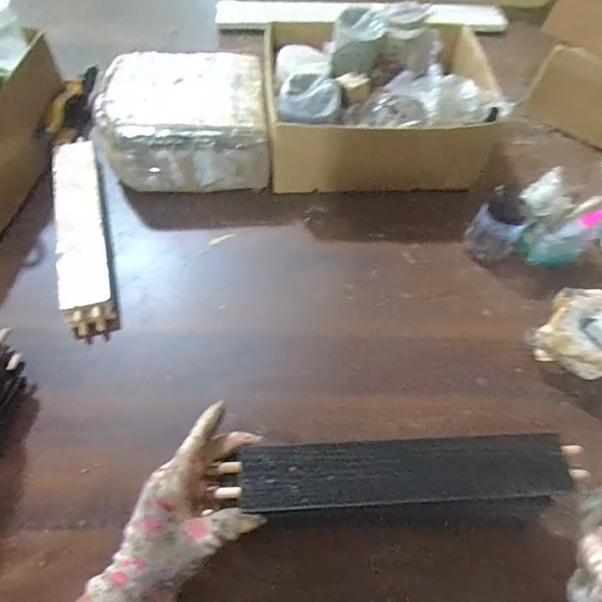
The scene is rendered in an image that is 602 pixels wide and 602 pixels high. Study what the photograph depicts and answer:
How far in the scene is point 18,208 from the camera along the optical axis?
2.040 feet

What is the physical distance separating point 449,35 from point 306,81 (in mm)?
296

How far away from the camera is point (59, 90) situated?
64.9 centimetres

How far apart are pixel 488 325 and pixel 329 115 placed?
33.8 cm

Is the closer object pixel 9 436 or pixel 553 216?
pixel 9 436

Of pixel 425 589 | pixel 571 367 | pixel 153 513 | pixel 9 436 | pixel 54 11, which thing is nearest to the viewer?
pixel 153 513

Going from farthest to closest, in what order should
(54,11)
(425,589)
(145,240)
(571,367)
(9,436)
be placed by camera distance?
(54,11) > (145,240) > (571,367) > (9,436) > (425,589)

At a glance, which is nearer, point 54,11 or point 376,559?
point 376,559

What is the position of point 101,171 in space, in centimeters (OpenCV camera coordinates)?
(-28.3, -18.2, 63.5)

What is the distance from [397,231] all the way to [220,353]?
0.30 meters

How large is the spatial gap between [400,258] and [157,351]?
13.31 inches

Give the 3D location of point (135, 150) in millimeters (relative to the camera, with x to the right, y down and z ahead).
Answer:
(-219, -198, 592)

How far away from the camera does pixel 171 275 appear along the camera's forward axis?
0.58m

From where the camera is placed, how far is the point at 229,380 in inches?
20.23

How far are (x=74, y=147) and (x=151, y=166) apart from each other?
12.5cm

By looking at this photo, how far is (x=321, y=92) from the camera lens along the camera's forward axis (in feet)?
1.86

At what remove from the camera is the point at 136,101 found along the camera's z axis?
585 millimetres

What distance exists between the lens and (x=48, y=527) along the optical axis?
428 millimetres

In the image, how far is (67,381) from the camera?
50.0 cm

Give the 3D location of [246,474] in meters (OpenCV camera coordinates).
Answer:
(-0.045, 0.144, 0.371)

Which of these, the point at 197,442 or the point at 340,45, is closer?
the point at 197,442

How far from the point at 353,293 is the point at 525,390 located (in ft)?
0.77

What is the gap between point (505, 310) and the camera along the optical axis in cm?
58.6
